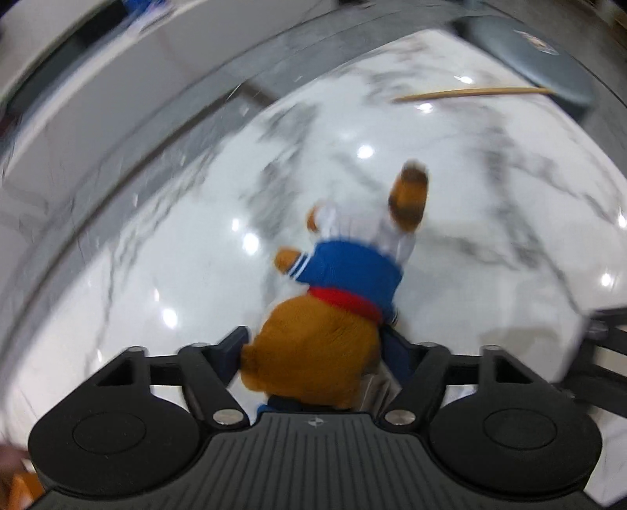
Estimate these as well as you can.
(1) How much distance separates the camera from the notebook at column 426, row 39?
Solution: I can't answer that: there isn't a notebook in the photo.
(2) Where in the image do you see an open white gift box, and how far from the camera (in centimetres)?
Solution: I can't spot any open white gift box.
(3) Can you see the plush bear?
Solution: yep
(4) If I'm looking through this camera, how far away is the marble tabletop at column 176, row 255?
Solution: 20.3 cm
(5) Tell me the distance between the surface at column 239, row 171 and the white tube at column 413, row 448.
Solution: This photo doesn't show any white tube.
